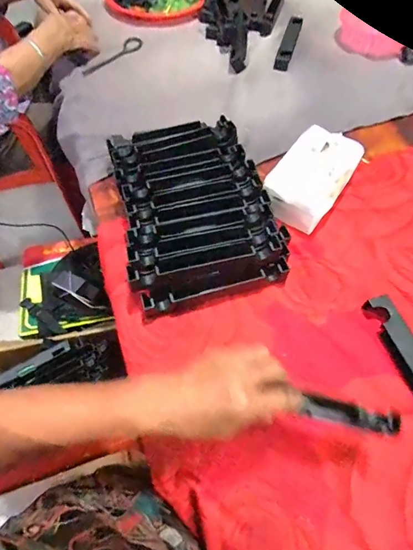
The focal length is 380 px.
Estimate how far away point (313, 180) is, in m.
0.540
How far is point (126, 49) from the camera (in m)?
0.804
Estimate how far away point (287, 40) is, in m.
0.825
